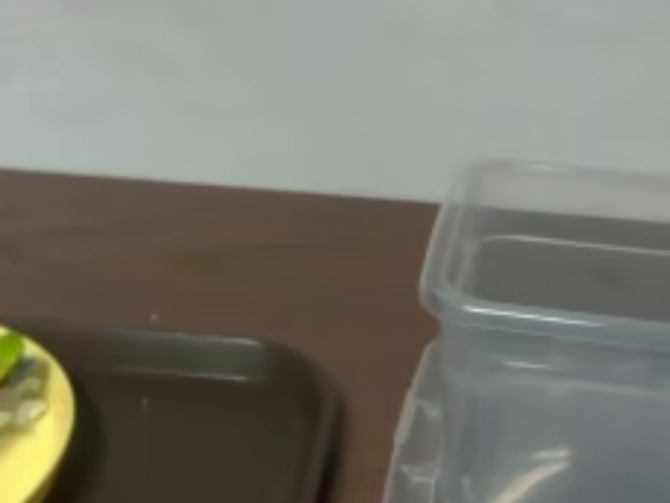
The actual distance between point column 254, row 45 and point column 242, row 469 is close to 30.4 cm.
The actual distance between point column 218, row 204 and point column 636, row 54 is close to 26.9 cm.
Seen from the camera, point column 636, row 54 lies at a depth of 56.2 cm.
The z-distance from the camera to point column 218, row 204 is 60.9 cm.
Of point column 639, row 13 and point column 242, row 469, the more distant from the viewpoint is point column 639, row 13.
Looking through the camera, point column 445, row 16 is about 57.1 cm away.
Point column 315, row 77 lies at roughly 60.0 cm from the camera.
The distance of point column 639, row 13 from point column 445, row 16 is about 11.4 cm.
